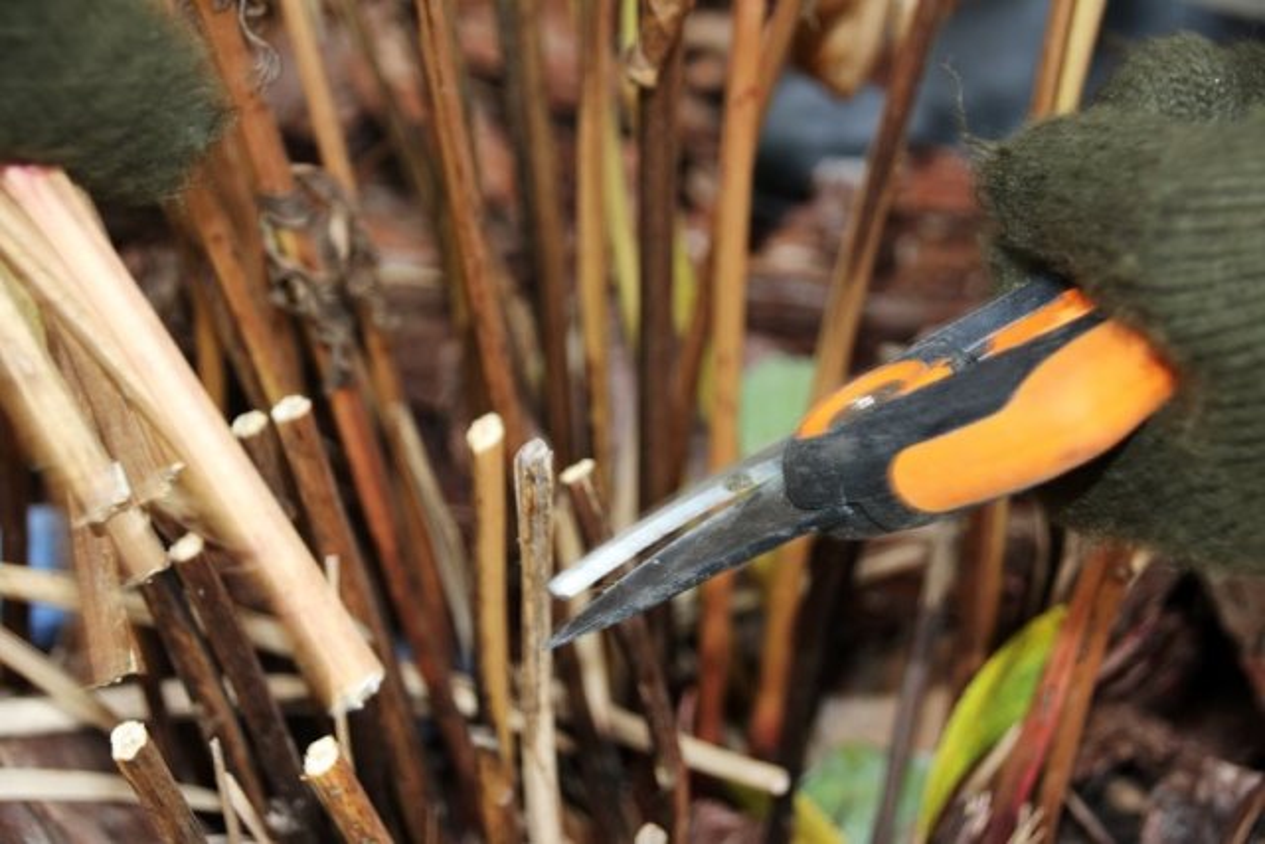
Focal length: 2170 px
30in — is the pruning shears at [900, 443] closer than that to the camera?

yep

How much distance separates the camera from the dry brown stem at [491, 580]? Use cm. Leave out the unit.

44.4

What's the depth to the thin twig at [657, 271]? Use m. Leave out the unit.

0.473

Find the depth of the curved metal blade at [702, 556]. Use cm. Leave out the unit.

39.3

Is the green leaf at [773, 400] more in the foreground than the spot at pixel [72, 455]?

nope

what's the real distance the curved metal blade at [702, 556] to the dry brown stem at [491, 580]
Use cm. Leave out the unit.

6.6

